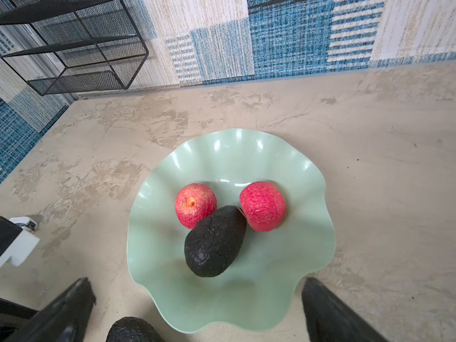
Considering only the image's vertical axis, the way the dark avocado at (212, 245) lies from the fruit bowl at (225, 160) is down.
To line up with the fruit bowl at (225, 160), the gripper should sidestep right.
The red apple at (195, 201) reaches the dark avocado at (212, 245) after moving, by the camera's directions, 0.018 metres right, 0.036 metres down and 0.049 metres back.
